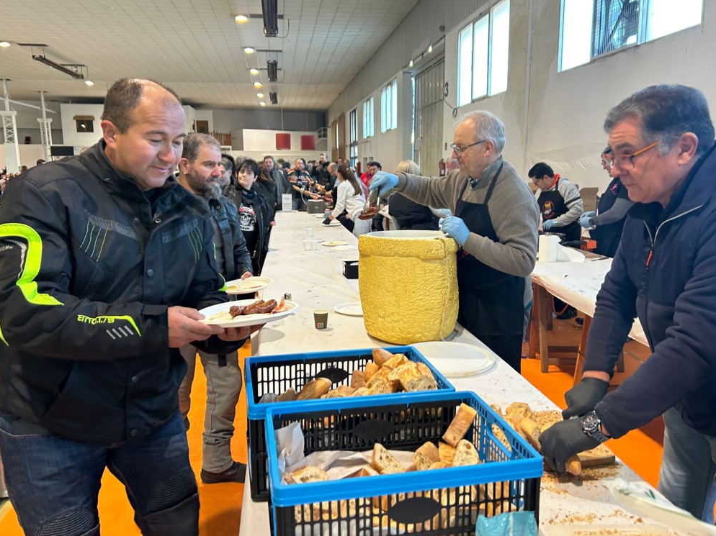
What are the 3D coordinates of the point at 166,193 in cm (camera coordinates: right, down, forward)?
(-54, -21, 147)

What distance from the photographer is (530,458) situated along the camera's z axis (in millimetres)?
789

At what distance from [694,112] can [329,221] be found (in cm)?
594

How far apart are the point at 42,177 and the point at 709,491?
6.73 feet

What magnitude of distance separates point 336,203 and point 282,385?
6.32m

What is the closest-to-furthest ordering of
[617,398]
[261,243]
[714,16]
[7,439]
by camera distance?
[617,398]
[7,439]
[714,16]
[261,243]

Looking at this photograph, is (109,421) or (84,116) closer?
(109,421)

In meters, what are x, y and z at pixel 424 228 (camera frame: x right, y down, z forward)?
(0.64, -0.38, 4.94)

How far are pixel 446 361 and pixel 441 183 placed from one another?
49.3 inches

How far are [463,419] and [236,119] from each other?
88.4ft

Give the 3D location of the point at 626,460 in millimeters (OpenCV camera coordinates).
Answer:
(1476, 1057, 2835)

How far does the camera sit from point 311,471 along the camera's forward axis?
889 mm

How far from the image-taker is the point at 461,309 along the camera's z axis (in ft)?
7.56

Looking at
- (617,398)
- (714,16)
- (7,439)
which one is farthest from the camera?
(714,16)

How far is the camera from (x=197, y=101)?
75.4 ft

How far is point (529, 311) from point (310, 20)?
996 centimetres

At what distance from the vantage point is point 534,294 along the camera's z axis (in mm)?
4131

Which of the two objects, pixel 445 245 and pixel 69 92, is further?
pixel 69 92

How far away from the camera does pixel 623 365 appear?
12.1ft

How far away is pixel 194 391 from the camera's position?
3789 mm

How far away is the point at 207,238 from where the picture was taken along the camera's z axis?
1603 mm

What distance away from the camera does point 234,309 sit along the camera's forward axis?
1.46m

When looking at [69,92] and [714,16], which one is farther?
[69,92]
